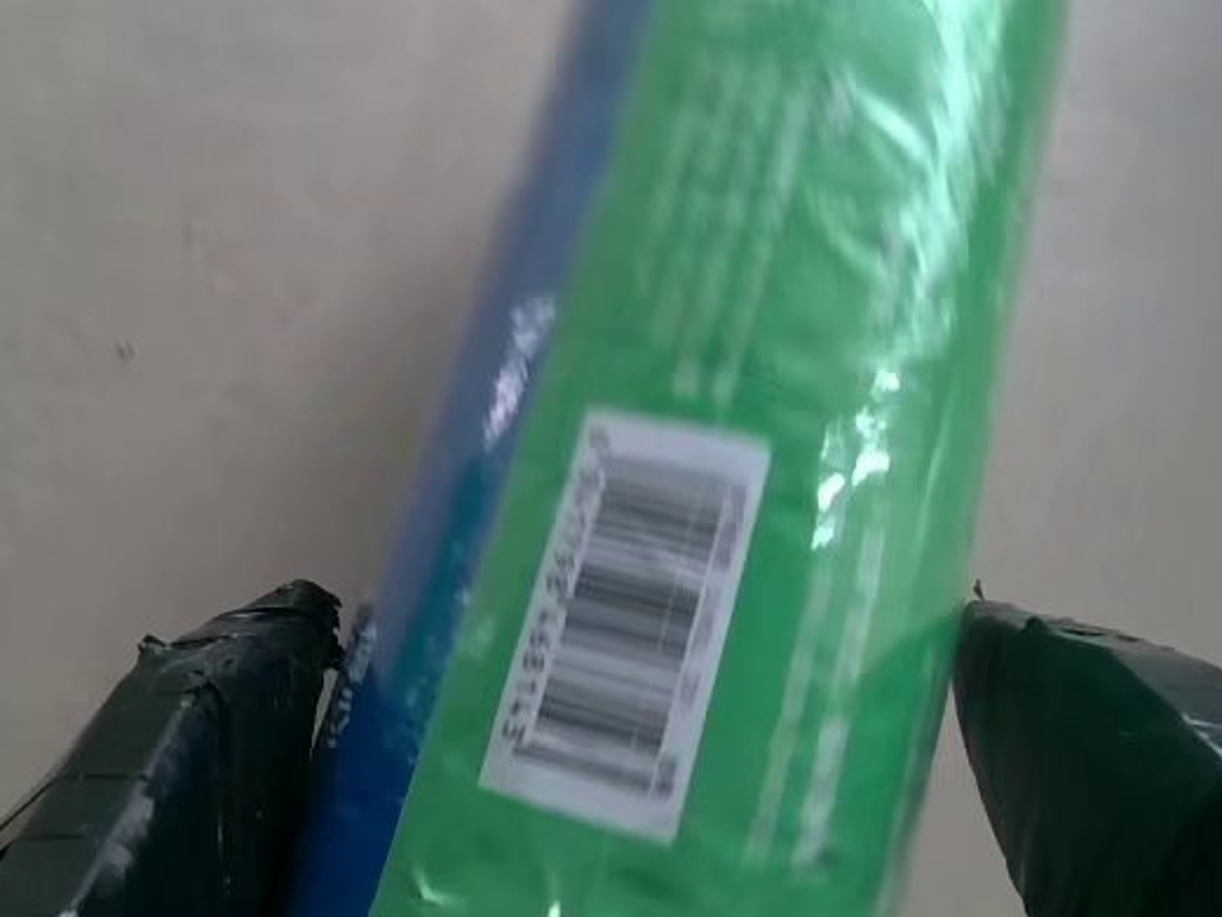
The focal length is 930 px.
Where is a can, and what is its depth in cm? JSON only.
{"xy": [700, 540], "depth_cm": 6.9}
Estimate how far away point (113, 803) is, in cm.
6.0
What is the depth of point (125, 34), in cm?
14.2
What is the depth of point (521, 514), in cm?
7.2
